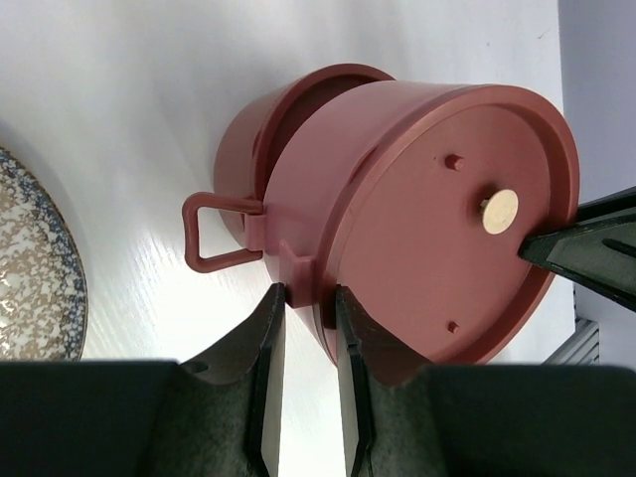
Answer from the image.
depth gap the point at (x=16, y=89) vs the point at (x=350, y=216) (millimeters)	99
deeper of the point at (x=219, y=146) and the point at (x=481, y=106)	point at (x=219, y=146)
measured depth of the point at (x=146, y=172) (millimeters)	271
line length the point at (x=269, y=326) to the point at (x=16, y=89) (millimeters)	239
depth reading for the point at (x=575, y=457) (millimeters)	29
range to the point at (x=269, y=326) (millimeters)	97
